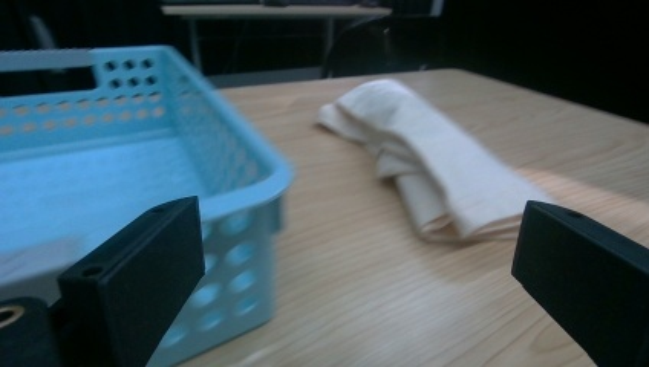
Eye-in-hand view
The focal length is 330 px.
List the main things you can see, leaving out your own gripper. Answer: Blue basket, cream cloth, wooden table
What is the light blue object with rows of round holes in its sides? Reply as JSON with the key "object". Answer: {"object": "plastic basket"}
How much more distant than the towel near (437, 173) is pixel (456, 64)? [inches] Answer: 52.7
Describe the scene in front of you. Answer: A light blue plastic basket with holes in its sides stands on the left of a light wood-grain table, and a folded cream cloth lies to its right. The dark fingers of my gripper show at the lower left and right edges. The background is dark, with part of another table visible behind.
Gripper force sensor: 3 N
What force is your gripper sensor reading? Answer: My gripper force sensor reads 3 N.
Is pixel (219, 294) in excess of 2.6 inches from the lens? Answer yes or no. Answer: yes
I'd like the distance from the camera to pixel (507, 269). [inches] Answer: 7.8
